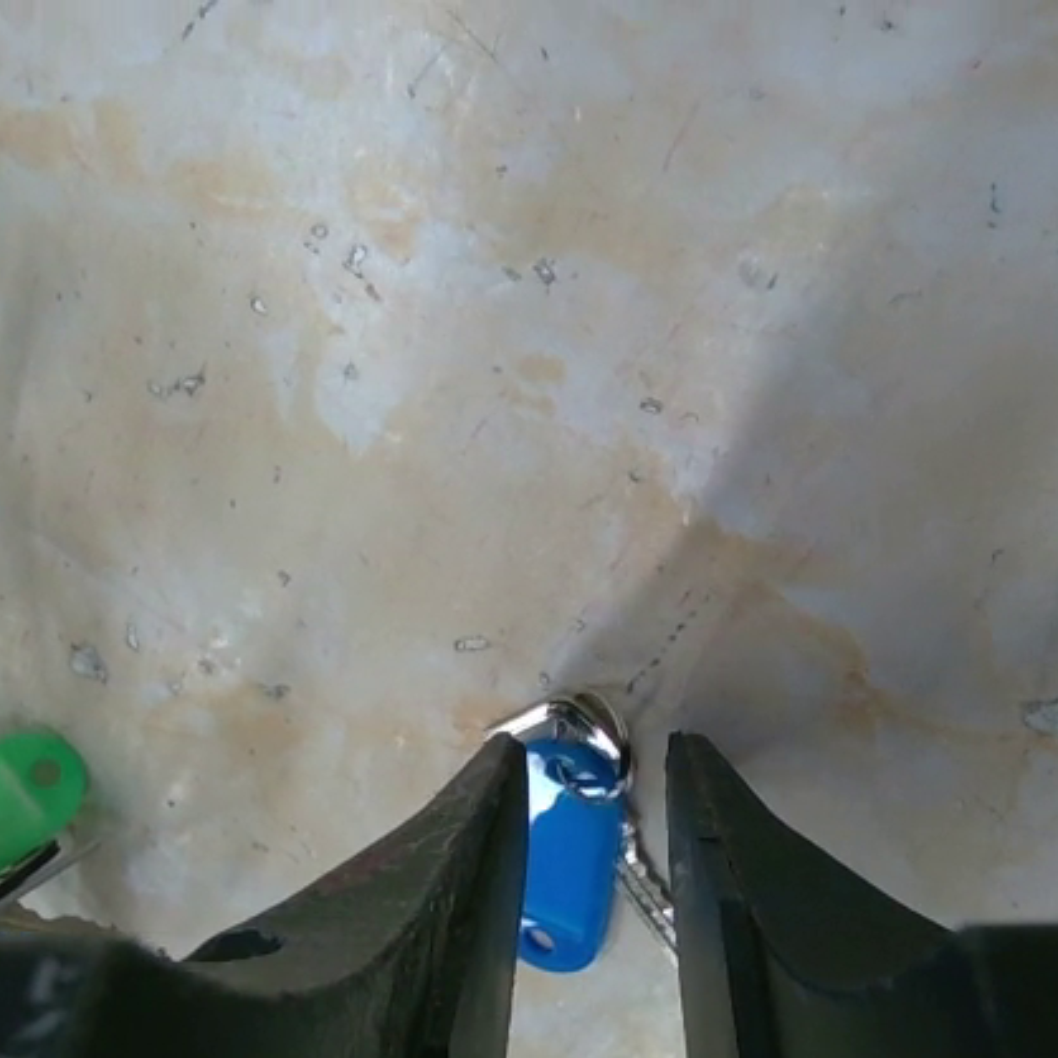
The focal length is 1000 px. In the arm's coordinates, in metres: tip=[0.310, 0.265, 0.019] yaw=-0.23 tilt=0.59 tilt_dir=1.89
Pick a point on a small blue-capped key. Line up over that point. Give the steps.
Small blue-capped key: at (573, 735)
Where the gripper would land: (610, 739)
Gap right in the image ≈ -0.007 m
Gap up in the image ≈ -0.001 m
Image right, in the arm's axes = (cos(yaw), sin(yaw)) = (cos(-0.23), sin(-0.23)) = (0.974, -0.228)
Image up, in the arm's axes = (-sin(yaw), cos(yaw)) = (0.228, 0.974)
Move = gap right × image right + gap up × image up = -0.007 × (0.974, -0.228) + (-0.001) × (0.228, 0.974) = (-0.007, 0.001) m
Goal = tip + move = (0.310, 0.265) + (-0.007, 0.001) = (0.303, 0.266) m
Distance to move = √((-0.007)² + 0.001²) = 0.007 m
Lined up before moving (within 0.02 m)? 0.007 < 0.02, so yes
